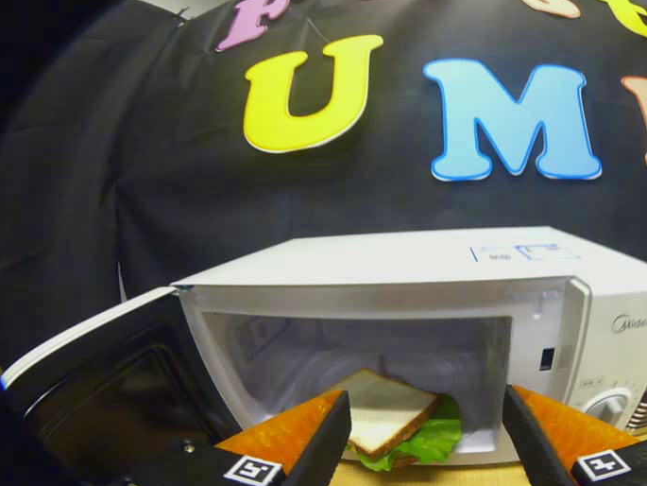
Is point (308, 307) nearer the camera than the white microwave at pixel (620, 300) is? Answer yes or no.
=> No.
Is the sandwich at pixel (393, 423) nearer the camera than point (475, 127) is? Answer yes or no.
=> Yes.
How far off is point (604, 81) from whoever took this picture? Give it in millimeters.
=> 348 mm.
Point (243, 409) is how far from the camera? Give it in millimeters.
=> 256 mm.
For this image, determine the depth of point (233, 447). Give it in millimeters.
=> 86 mm.
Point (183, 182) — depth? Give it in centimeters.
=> 71.0 cm.
